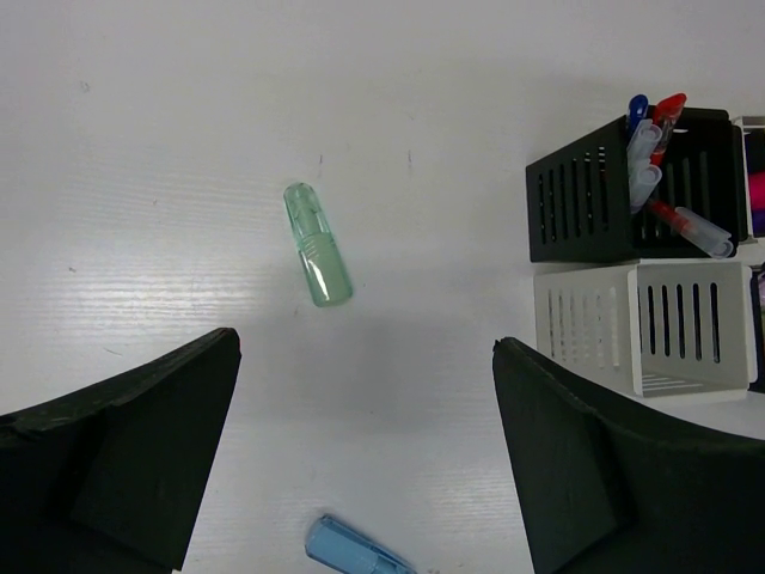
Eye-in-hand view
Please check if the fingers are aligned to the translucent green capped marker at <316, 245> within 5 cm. no
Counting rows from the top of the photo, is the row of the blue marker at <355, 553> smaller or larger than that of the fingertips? The row number is larger for the blue marker at <355, 553>.
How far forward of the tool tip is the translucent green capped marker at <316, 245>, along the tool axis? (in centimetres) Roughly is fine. Approximately 14 cm.
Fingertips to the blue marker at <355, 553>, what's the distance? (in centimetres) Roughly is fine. The gap is 23 cm.
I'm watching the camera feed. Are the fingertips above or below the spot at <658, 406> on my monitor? In the picture, the fingertips are above the spot at <658, 406>.
